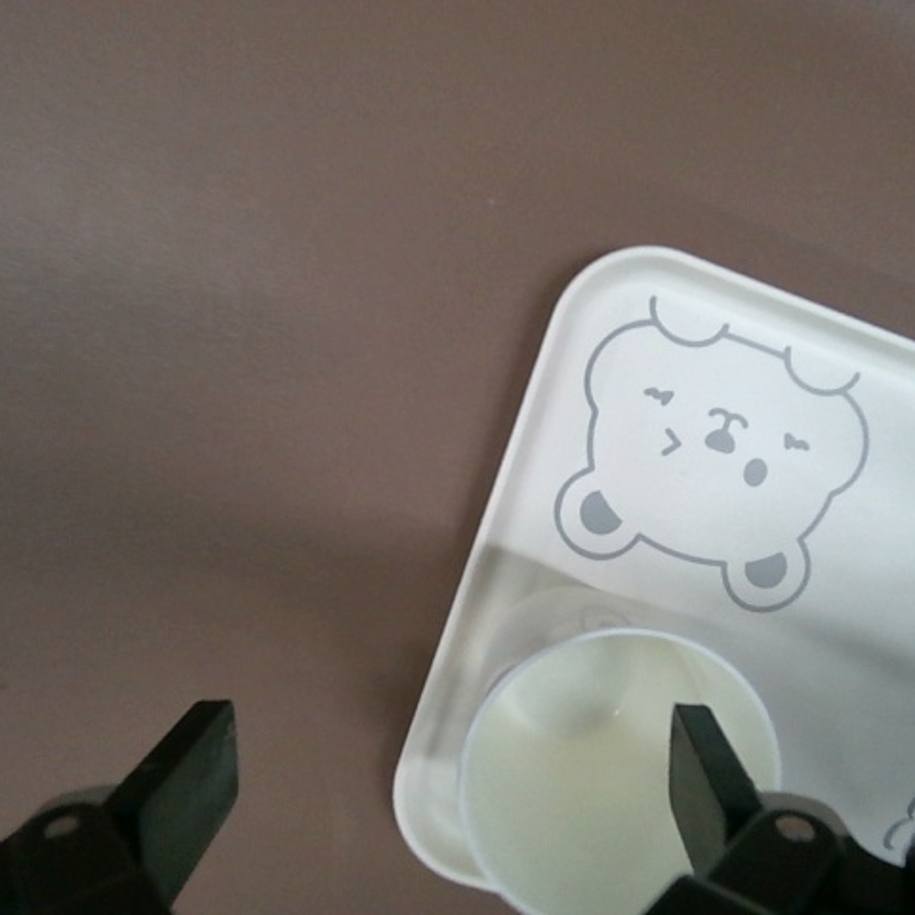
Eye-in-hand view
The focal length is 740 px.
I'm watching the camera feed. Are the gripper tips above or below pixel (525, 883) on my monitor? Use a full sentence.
The gripper tips appear above pixel (525, 883) in the frame.
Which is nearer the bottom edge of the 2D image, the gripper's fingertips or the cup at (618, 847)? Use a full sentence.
The cup at (618, 847) is closer to the bottom edge than the gripper's fingertips.
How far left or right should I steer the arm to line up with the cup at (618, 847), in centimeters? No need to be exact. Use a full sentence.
The lateral offset of the cup at (618, 847) from the gripper fingertips is 5 cm right.
